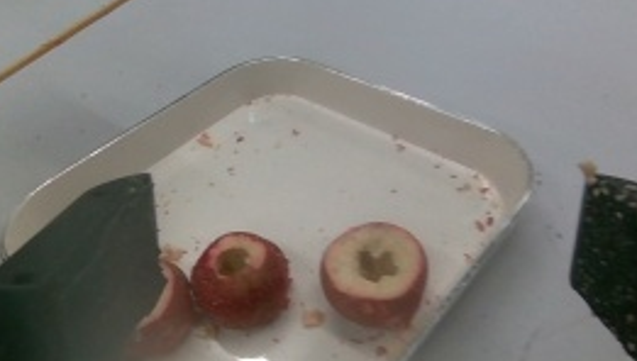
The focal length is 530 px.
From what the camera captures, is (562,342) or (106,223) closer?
(106,223)

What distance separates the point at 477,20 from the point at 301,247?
0.185 meters

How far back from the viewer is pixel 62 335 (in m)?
0.060

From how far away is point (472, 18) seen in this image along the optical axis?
0.299 m

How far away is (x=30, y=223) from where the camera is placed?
19.8cm

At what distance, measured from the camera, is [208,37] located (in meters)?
0.319

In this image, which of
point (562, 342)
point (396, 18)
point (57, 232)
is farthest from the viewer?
point (396, 18)

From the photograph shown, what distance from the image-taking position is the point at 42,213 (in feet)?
0.663

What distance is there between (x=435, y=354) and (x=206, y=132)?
14.3cm

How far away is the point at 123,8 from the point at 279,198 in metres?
0.239

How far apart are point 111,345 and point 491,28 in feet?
0.887

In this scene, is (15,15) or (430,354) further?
(15,15)

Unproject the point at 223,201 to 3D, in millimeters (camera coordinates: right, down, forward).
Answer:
(-37, 8, 208)

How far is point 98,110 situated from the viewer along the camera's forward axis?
0.274 metres

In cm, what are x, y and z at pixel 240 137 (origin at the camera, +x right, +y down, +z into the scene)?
(-3.5, -1.9, 23.7)

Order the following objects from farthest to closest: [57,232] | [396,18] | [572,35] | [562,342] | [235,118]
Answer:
1. [396,18]
2. [572,35]
3. [235,118]
4. [562,342]
5. [57,232]

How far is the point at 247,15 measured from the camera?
1.101ft

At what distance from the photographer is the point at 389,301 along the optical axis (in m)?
0.146

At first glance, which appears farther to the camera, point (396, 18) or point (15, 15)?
point (15, 15)

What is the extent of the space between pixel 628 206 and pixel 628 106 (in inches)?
6.94

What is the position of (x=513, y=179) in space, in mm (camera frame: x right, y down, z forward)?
(68, -1, 186)

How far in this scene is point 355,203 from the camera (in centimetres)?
19.9

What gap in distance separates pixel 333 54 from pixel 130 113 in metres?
0.111
